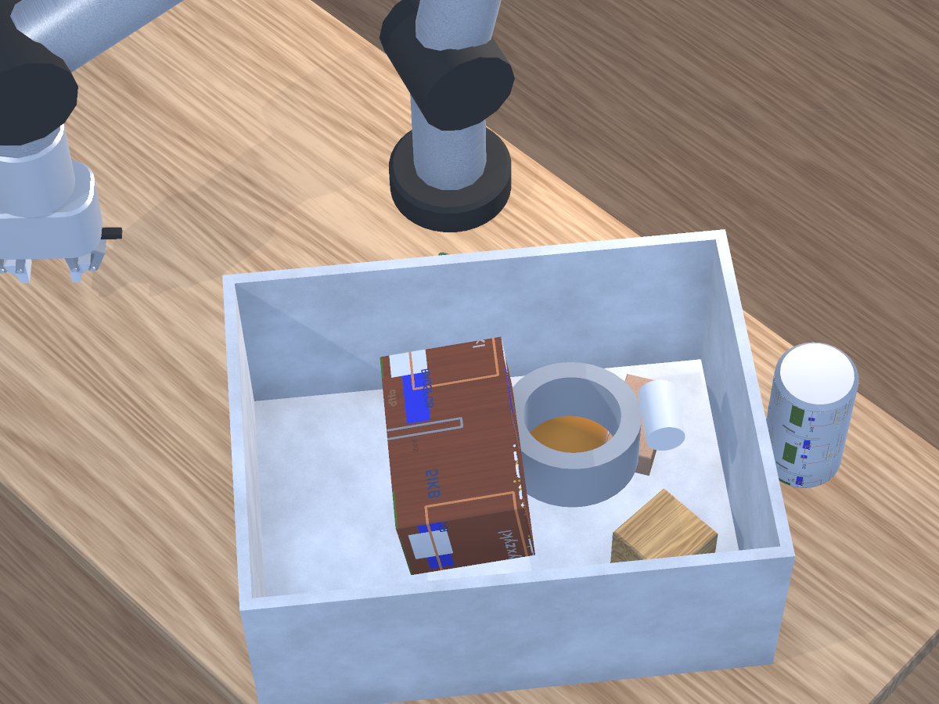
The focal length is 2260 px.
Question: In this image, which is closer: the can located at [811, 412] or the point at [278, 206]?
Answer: can located at [811, 412]

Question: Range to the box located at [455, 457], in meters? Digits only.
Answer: 1.65

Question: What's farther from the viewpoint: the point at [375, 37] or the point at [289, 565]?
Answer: point at [375, 37]

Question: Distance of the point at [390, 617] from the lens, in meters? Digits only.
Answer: 1.64

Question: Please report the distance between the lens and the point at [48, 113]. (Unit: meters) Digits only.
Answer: 1.68

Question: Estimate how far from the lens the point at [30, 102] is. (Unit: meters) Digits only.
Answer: 1.66

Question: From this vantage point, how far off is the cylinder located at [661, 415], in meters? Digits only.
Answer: 1.72

